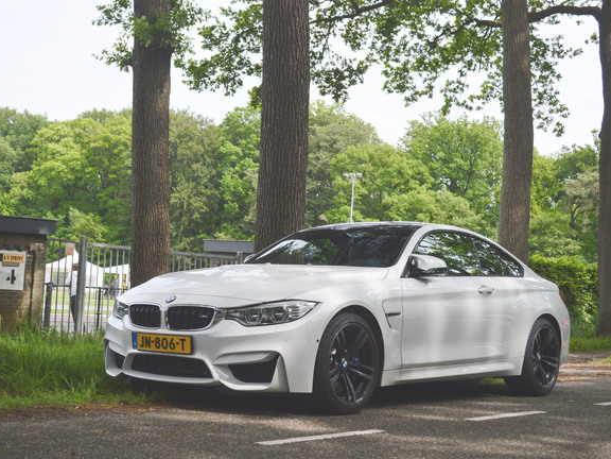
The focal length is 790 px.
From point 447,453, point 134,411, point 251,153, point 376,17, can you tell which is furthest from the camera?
point 251,153

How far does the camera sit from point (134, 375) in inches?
249

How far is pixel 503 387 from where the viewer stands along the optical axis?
8861 millimetres

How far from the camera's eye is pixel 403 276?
696cm

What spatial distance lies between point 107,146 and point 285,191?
5506 centimetres

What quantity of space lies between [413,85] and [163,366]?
1806 cm

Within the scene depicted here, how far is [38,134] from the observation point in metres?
64.9

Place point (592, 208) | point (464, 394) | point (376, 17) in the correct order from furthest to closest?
1. point (592, 208)
2. point (376, 17)
3. point (464, 394)

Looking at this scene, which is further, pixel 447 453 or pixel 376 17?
pixel 376 17

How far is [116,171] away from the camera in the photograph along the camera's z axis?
205ft

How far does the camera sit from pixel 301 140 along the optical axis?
963 centimetres

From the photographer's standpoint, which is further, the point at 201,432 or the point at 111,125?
the point at 111,125

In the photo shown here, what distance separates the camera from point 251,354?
5.88m

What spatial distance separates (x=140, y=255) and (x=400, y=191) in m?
45.6

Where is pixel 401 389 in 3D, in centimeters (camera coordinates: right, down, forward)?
(100, 166, 824)

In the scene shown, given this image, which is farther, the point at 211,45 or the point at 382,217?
the point at 382,217

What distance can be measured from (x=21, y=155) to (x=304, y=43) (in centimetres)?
6156

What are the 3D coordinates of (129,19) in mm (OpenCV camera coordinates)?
(-2845, -3396, 12819)

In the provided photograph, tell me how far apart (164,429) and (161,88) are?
829 cm

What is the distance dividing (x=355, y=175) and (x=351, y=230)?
45666 millimetres

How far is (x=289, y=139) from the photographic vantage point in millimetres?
9522

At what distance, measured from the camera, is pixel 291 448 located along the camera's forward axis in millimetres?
4792

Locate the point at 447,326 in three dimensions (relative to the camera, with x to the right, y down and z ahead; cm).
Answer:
(129, 89, 725)
